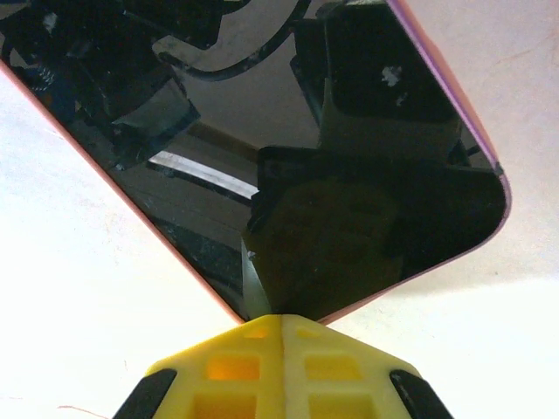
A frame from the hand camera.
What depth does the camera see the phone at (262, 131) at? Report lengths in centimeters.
Roughly 7.4 cm.
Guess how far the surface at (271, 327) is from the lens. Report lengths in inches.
The camera is 3.2 in from the surface at (271, 327).
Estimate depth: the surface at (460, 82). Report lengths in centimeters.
The surface at (460, 82) sits about 6.8 cm away.
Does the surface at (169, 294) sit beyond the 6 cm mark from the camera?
yes
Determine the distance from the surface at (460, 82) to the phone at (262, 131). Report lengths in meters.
0.041 m
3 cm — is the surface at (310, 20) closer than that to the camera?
no
